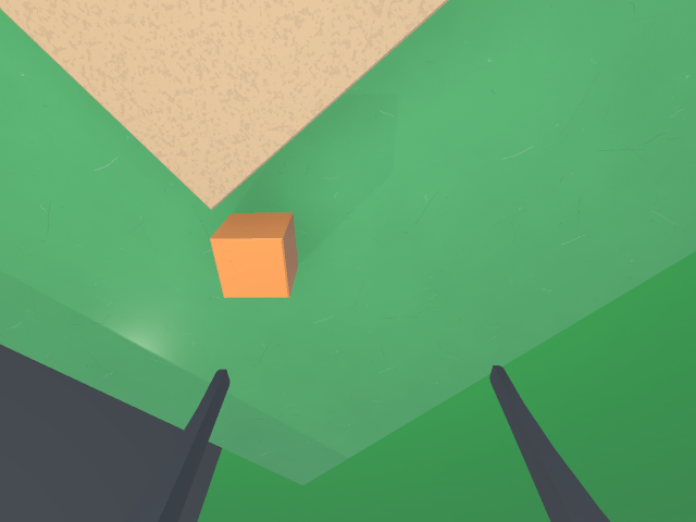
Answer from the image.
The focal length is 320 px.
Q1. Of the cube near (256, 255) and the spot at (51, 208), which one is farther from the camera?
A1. the spot at (51, 208)

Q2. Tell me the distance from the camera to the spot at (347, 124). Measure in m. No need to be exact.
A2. 0.18 m

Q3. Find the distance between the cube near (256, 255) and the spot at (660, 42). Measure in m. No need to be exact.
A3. 0.23 m

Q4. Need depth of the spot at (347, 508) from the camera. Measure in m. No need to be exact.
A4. 2.23 m

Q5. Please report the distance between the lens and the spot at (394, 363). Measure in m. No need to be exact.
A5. 0.27 m

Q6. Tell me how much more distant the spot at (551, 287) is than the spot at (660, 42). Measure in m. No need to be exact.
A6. 0.07 m

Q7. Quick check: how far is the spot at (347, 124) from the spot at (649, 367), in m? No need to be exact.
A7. 2.07 m

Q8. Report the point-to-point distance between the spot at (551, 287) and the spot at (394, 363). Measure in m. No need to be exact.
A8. 0.13 m

